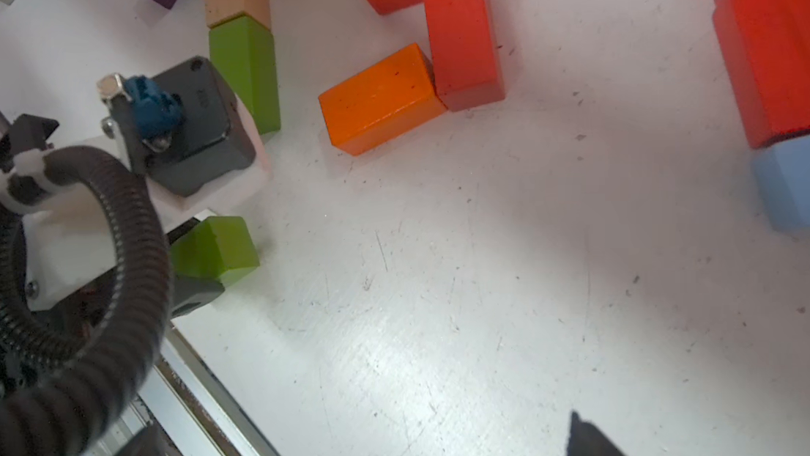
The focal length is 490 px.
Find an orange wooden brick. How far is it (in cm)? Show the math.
Position in the image: (381, 103)
Endpoints: (327, 128), (430, 77)
Apparent size = √((430 − 327)² + (128 − 77)²) = 115 px
Real size ≈ 6.0 cm
Distance = focal length × real size / apparent size = 490 × 6.0 / 115 = 25.6 cm
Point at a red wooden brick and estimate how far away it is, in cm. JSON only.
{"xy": [792, 69], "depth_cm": 18.5}
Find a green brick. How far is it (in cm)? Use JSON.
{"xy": [240, 41], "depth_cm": 29.6}
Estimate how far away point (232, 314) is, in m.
0.300
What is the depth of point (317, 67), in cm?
30.6
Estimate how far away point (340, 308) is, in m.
0.273
